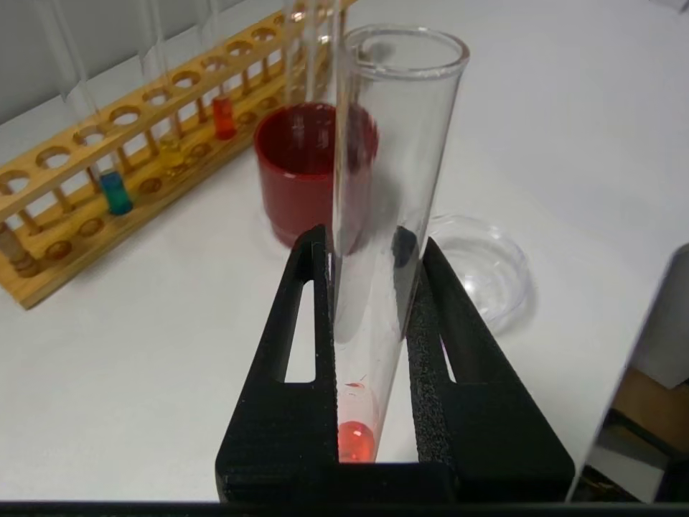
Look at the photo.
Find the distance between point (467, 436) and the camera. Use cm.
7.1 cm.
So how far away from us is point (280, 438) in this picture (cm)?
7.1 cm.
How far apart are point (86, 337) and point (280, 438) in real space, point to point (cm)?
30.1 cm.
